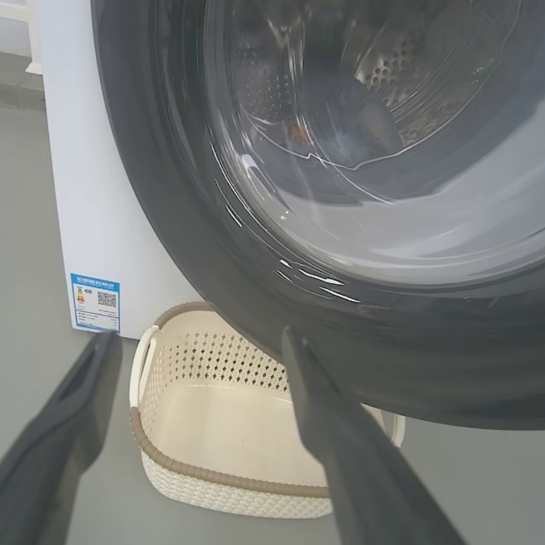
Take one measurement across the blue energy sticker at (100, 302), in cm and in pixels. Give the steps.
Real span ~ 6.5 cm
Edges: (73, 302), (118, 302)
Span in the image = 118 - 73 = 45 px
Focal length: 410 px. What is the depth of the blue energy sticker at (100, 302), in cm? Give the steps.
Distance = focal length * real span / span in the image = 410 * 6.5 / 45 = 59.2 cm
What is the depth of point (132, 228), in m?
0.47
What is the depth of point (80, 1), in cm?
33.4
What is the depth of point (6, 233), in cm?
73.7
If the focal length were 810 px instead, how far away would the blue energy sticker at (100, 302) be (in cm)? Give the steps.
Distance = focal length * real span / span in the image = 810 * 6.5 / 45 = 117.0 cm
